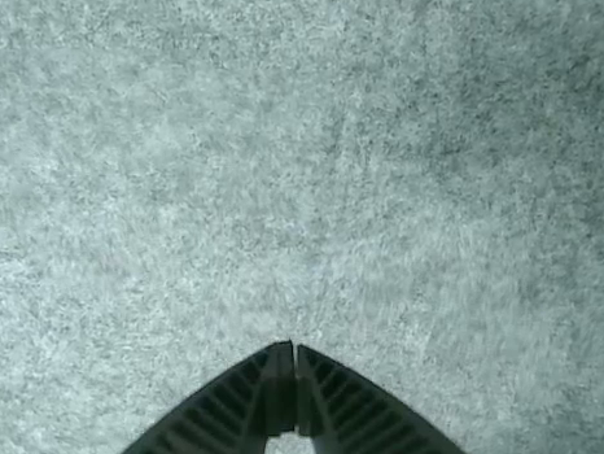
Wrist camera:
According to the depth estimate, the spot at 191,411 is 106mm from the camera.
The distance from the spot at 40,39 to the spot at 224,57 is 68mm.
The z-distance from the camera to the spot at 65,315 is 242mm.
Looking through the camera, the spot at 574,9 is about 205mm away.
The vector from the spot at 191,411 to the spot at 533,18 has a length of 179mm.
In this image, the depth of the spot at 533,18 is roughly 207mm.
